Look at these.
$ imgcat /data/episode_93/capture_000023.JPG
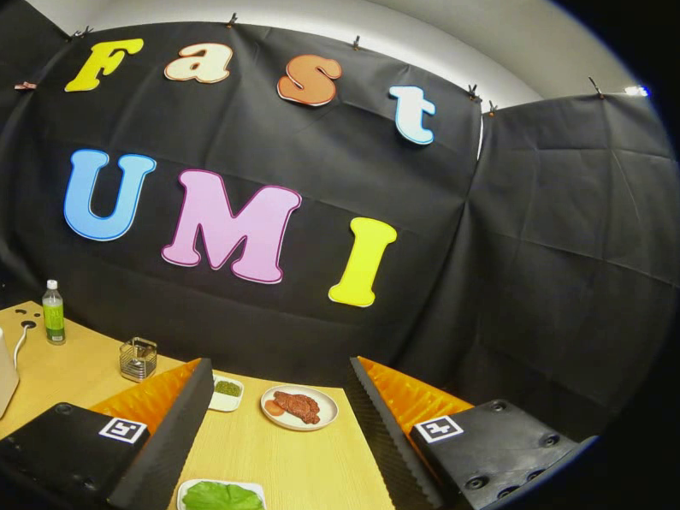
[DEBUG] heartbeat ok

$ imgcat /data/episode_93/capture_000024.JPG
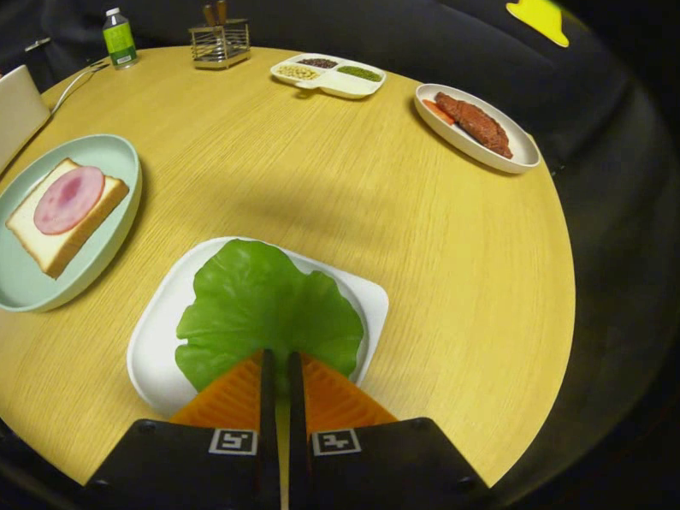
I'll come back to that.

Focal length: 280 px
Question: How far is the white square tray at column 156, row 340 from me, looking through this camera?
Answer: 14.1 cm

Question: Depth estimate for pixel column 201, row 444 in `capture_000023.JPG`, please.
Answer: 38.1 cm

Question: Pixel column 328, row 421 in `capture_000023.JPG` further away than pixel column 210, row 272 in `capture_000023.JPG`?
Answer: No

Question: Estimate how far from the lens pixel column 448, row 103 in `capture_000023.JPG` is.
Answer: 94.1 cm

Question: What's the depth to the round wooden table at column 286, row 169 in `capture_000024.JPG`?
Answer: 24.7 cm

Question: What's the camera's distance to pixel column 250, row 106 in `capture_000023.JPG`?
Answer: 71.8 cm

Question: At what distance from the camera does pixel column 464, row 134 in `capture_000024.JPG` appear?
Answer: 32.3 cm

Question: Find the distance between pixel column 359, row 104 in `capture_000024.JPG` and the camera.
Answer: 32.8 cm

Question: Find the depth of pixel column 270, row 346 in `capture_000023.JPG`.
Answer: 79.6 cm

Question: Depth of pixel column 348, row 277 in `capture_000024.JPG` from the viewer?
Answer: 18.8 cm

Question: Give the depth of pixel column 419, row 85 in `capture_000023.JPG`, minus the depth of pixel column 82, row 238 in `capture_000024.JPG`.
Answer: 74.4 cm

